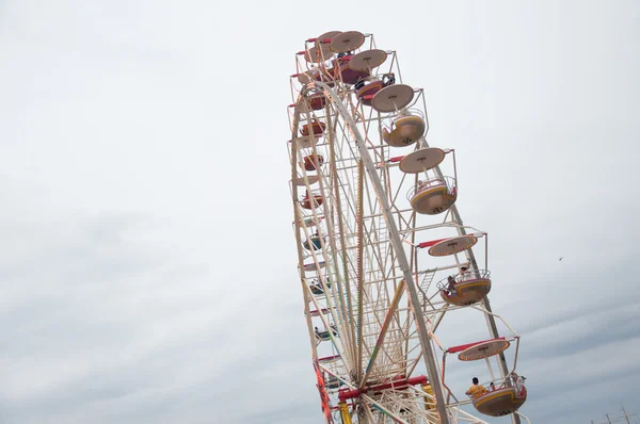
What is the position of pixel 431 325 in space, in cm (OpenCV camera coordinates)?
(283, 289, 1499)

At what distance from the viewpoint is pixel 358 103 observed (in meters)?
19.4

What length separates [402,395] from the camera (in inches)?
810

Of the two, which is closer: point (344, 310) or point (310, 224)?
point (344, 310)

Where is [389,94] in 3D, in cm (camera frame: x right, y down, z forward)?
(201, -339, 1698)

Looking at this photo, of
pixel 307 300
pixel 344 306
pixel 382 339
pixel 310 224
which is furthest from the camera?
pixel 310 224

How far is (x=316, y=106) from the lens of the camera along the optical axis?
2498 cm

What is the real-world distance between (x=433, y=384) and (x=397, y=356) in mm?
8349

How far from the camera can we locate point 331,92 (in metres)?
16.5

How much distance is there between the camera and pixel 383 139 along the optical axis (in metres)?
17.7

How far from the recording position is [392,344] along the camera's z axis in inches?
840

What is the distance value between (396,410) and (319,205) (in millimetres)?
9754

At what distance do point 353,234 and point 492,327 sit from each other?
231 inches

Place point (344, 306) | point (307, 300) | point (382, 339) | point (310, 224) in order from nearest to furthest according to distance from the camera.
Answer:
1. point (382, 339)
2. point (344, 306)
3. point (307, 300)
4. point (310, 224)

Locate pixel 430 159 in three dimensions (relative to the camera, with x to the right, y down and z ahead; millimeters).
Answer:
(2937, -1405, 15695)

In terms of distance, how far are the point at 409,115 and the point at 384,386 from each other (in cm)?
920

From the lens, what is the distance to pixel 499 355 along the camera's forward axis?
53.4 feet

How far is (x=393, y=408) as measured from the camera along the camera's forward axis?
19531 millimetres

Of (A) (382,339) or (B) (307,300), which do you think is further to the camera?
(B) (307,300)

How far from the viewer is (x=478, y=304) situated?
15.3m

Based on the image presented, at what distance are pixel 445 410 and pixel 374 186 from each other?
4.96 metres

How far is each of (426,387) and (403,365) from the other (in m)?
1.34

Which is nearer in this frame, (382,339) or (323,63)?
(382,339)
